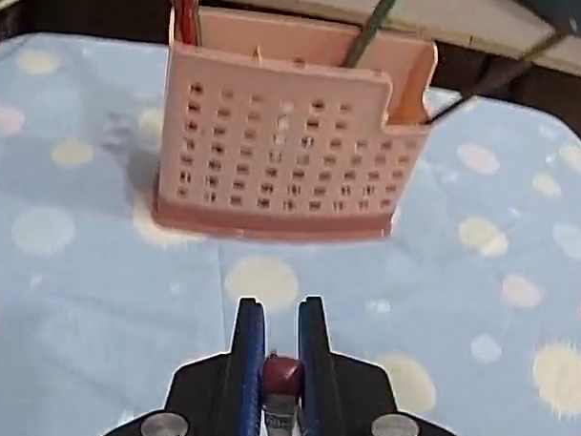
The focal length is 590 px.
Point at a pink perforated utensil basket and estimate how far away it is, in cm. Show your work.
Position in the image: (280, 142)
Endpoints: (164, 115), (424, 144)
Apparent size = sqrt((424 - 164)^2 + (144 - 115)^2) = 262 px
Physical size: about 17.9 cm
Distance = focal length * physical size / apparent size = 590 * 17.9 / 262 = 40.3 cm
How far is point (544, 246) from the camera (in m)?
0.49
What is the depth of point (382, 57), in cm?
41.8
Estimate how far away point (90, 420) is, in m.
0.30
